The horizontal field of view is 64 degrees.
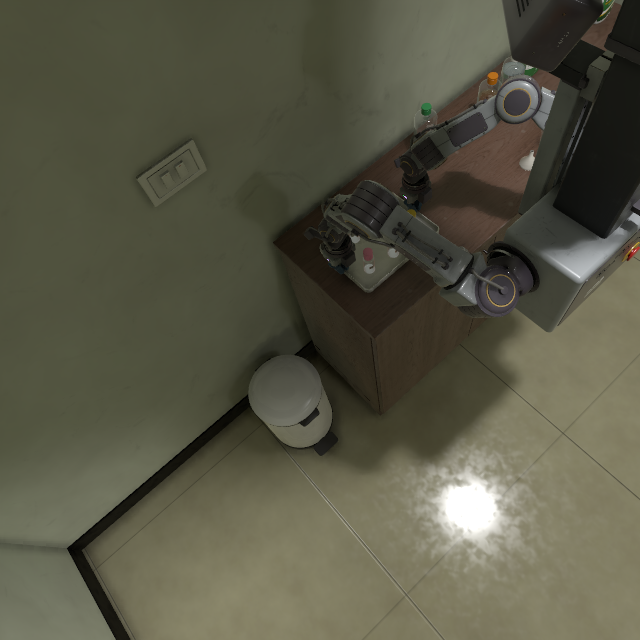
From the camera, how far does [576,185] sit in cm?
84.1

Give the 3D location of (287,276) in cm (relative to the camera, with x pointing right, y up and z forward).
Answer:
(-10.4, 14.0, 165.1)

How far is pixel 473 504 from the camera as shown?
181.8 cm

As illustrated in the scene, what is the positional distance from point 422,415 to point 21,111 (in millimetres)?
1615

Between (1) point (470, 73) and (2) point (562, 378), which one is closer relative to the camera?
(1) point (470, 73)

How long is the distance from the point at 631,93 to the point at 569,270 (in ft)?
0.932

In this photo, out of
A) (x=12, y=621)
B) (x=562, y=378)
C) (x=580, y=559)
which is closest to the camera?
(x=12, y=621)

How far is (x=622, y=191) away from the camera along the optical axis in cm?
77.8

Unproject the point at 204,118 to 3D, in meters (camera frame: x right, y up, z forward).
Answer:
(-0.234, 0.408, 1.043)

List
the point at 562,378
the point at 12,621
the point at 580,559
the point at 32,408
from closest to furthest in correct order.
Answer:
the point at 32,408
the point at 12,621
the point at 580,559
the point at 562,378

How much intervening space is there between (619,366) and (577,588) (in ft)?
2.666

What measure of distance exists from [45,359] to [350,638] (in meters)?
1.305

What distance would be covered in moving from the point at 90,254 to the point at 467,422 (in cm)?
145.3

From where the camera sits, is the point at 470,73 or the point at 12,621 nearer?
the point at 12,621

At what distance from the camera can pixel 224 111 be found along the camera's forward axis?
1065 mm

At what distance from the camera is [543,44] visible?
0.670m

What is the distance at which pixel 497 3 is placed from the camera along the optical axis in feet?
4.743

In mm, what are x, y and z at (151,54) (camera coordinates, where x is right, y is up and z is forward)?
(-290, 456, 885)

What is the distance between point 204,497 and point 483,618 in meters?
1.053

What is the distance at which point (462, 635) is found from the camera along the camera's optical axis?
165.1cm

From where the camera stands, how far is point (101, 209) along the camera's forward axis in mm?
1021

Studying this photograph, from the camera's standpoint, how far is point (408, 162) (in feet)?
4.000

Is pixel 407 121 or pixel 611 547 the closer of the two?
pixel 407 121
